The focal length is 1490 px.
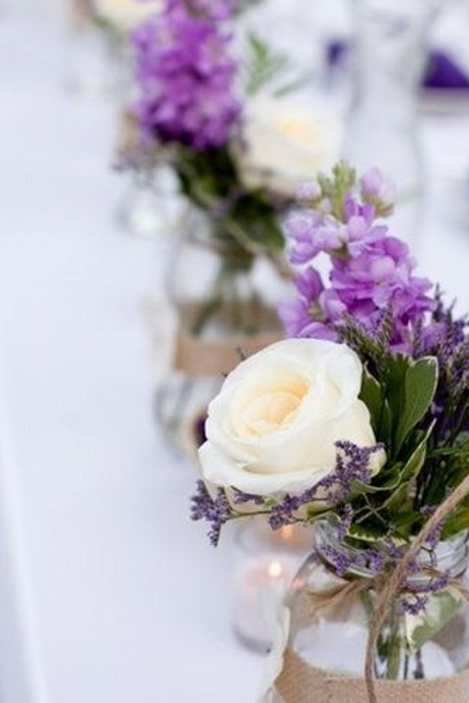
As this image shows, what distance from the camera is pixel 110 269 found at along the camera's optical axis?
1.36 metres

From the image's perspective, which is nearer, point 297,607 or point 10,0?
point 297,607

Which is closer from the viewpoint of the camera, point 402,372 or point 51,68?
point 402,372

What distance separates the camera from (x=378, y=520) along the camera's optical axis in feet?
1.93

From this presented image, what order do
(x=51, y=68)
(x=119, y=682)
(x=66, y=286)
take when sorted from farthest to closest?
1. (x=51, y=68)
2. (x=66, y=286)
3. (x=119, y=682)

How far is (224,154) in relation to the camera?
1.01m

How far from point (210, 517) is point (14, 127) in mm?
1252

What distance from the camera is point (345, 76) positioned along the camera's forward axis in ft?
6.41

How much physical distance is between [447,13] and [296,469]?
2.06 m

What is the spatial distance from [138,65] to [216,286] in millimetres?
160

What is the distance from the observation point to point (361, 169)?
120 centimetres

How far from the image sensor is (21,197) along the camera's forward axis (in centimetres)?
152

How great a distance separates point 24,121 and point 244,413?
4.10 ft

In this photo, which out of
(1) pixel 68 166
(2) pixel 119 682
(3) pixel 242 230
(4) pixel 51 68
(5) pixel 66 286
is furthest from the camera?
(4) pixel 51 68

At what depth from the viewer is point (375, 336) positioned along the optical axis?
1.96ft

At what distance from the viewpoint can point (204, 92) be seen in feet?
3.24

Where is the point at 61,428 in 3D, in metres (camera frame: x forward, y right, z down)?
(1.06, -0.12, 0.06)

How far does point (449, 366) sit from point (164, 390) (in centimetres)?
46

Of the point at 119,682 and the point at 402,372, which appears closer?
the point at 402,372

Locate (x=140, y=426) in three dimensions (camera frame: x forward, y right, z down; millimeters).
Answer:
(1070, -68, 54)

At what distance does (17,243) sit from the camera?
1.40 metres

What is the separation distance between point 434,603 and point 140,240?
867 millimetres

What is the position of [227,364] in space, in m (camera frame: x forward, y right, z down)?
(1.00, 0.00, 0.01)
